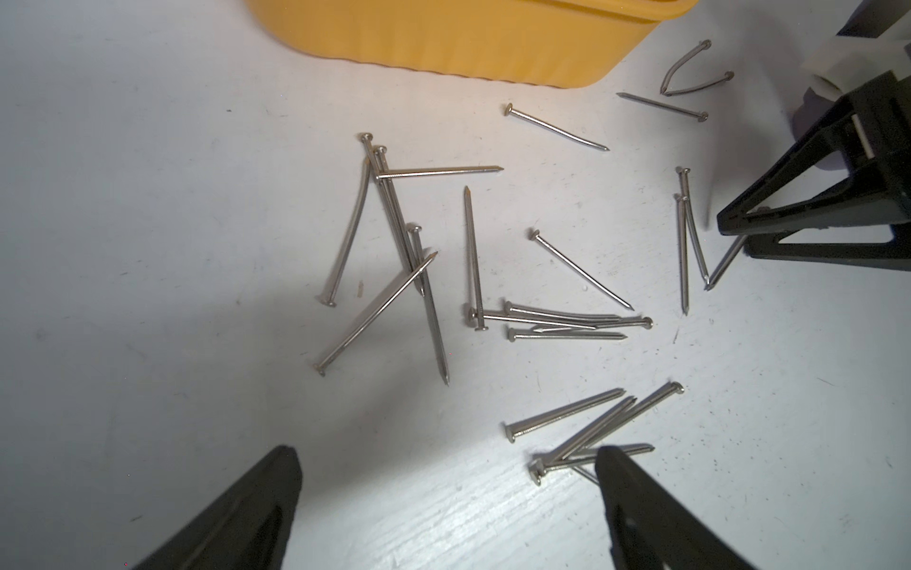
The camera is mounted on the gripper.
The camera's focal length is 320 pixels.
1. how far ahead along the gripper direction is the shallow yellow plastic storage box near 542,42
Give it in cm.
13.5 cm.
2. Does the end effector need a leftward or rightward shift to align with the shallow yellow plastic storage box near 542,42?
Right, I think.
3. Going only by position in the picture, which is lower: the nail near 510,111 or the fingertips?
In the picture, the fingertips appear lower than the nail near 510,111.
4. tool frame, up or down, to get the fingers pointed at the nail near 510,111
In the gripper's own frame, the vertical direction toward the nail near 510,111 is up.
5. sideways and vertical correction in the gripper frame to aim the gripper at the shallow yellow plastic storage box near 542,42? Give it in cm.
Move the gripper 4.7 cm to the right and 11.6 cm up.
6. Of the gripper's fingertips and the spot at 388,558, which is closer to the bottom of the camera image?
The spot at 388,558 is closer to the bottom edge than the gripper's fingertips.
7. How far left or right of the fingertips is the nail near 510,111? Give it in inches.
Roughly 1.4 in to the right.
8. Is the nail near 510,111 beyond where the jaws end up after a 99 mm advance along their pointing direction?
yes
